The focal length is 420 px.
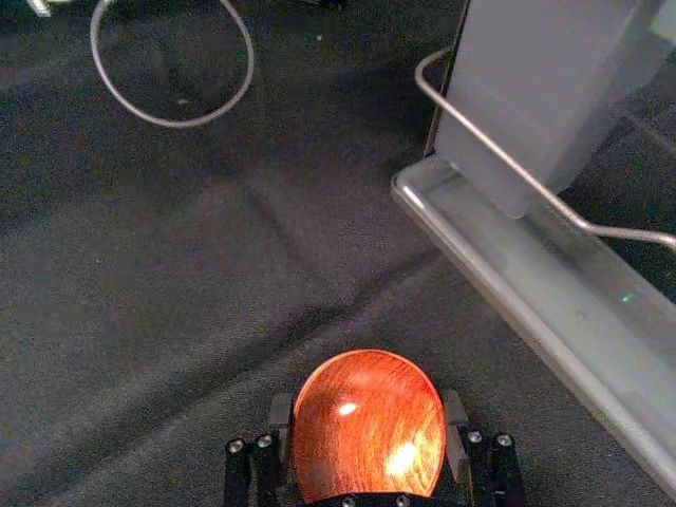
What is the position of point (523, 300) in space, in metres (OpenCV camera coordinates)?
(0.095, 0.024, 0.212)

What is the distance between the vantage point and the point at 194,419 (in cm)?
19.0

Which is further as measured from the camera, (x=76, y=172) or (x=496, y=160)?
(x=76, y=172)

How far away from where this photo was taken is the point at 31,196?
0.251 m

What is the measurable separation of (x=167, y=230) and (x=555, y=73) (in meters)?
0.205

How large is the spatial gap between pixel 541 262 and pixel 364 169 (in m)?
0.116

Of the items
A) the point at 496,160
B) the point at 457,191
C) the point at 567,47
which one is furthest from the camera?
the point at 457,191

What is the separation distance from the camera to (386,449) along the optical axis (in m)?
0.180

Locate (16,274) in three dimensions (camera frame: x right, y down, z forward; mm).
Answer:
(-176, 11, 226)

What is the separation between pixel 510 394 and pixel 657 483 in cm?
6.7

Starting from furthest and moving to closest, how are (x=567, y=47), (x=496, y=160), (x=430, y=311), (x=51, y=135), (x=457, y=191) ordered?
(x=51, y=135) → (x=457, y=191) → (x=430, y=311) → (x=496, y=160) → (x=567, y=47)

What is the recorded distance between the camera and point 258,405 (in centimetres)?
19.4

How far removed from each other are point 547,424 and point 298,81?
0.865 feet

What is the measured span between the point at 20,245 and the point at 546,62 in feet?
0.901

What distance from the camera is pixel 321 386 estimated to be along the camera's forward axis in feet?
0.599

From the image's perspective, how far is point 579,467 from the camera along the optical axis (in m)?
0.184

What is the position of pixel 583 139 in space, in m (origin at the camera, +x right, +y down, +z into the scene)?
(0.093, -0.043, 0.155)

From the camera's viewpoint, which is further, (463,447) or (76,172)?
(76,172)

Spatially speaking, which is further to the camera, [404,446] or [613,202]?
[613,202]

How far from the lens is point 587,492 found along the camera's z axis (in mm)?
179

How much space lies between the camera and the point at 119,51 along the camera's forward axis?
1.042 ft

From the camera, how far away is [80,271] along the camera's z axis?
0.743 feet

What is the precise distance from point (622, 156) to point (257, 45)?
27.0 cm
